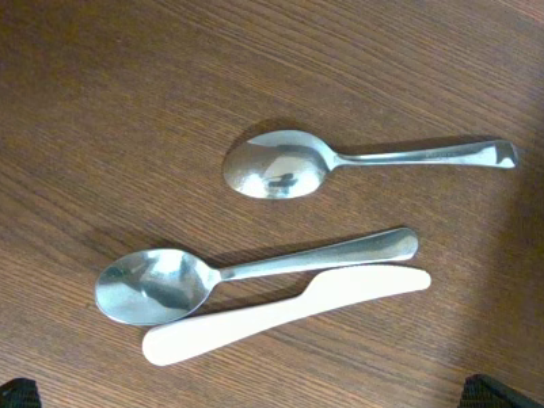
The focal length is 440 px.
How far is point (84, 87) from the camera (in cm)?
27.0
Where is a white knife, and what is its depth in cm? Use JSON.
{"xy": [187, 338], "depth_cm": 25.2}
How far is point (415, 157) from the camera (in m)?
0.28
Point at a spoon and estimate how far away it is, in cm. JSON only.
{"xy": [277, 167], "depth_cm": 26.5}
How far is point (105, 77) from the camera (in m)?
0.27
